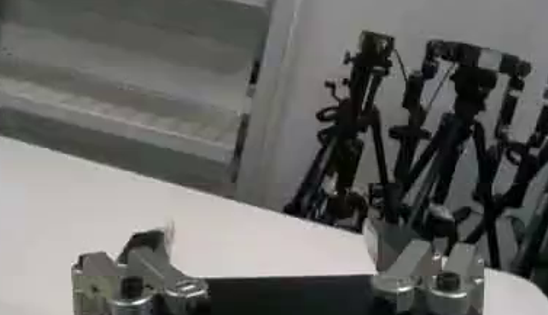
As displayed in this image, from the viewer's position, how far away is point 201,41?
1.439 metres

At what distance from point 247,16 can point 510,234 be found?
39.98 inches

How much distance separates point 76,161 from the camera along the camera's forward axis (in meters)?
0.657

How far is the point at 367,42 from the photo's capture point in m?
1.113

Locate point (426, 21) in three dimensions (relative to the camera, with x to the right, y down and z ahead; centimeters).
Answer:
(49.3, -44.3, 154.7)

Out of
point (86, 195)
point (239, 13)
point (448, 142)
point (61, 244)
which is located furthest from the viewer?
point (239, 13)

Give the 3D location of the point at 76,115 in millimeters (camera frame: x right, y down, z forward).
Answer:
(-474, -102, 1137)

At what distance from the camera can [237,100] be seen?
1.473m

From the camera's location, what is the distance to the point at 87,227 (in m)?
0.505

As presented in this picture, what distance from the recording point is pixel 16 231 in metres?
0.469

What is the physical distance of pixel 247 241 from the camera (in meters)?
0.555

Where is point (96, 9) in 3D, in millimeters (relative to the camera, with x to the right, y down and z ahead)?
(-550, -459, 1455)

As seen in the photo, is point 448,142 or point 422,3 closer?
point 448,142

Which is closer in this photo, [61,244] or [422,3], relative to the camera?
[61,244]

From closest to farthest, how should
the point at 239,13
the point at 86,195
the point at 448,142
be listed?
the point at 86,195, the point at 448,142, the point at 239,13

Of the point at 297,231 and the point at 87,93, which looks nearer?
the point at 297,231

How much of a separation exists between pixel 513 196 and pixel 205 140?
0.879m

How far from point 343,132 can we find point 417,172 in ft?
0.876

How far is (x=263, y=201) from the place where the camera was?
5.431ft

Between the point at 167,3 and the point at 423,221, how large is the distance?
96.1 centimetres

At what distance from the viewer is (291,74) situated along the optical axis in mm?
1554

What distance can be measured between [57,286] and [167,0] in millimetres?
1181

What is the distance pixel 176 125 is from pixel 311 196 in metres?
0.379
